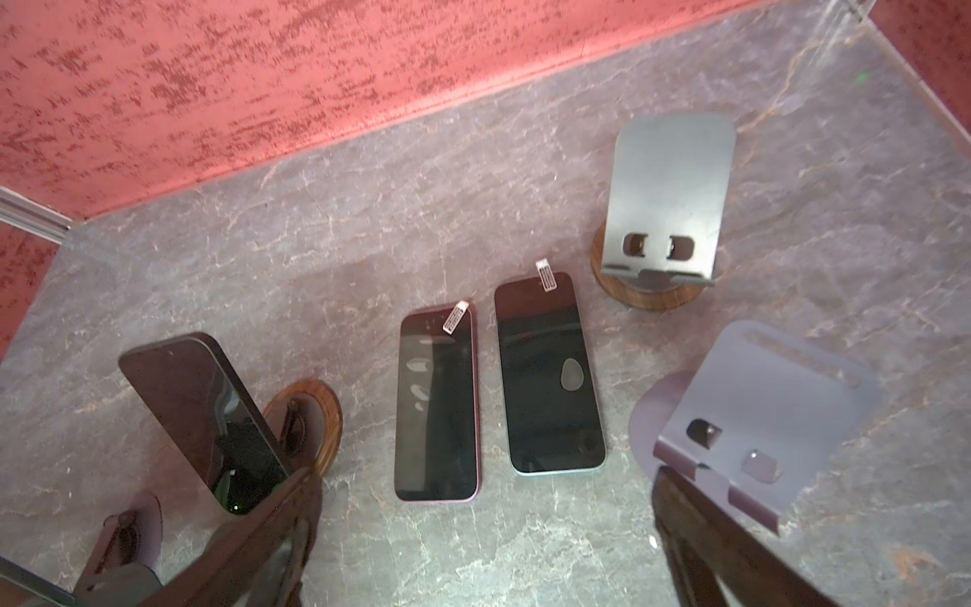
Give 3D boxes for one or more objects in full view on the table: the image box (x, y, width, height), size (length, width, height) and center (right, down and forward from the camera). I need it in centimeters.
gray metal phone stand: [591, 112, 145, 199], [8.8, 7.6, 10.0], [12.0, -5.2, 24.8] cm

